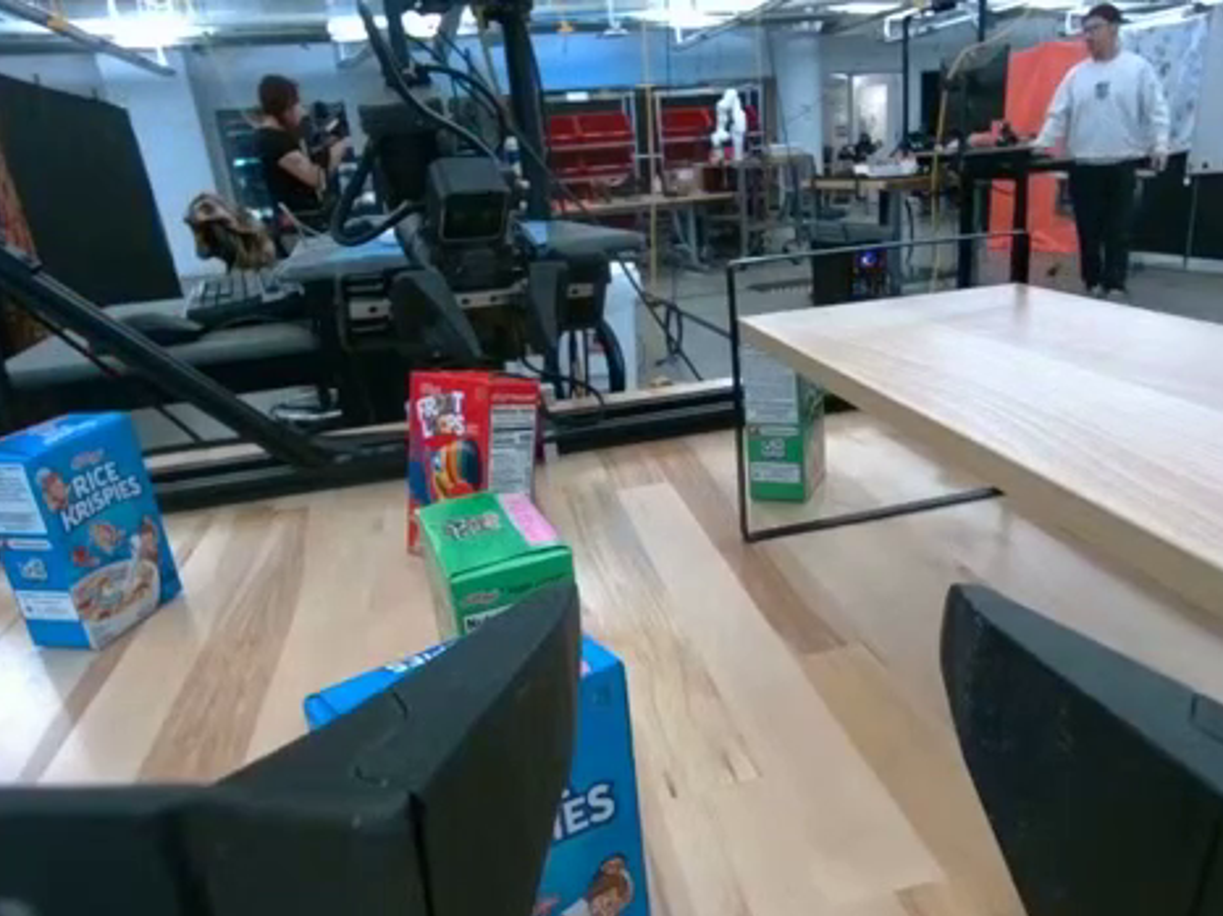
(1) Figure out whether the blue cereal box located at (61,484) or the green box located at (499,555) is nearer the camera. Answer in a sentence.
Solution: The green box is the nearer one.
(2) how long is the blue cereal box located at (61,484) actually, not in the image
A rough figure will do. Tell me briefly.
Solution: 12 centimetres.
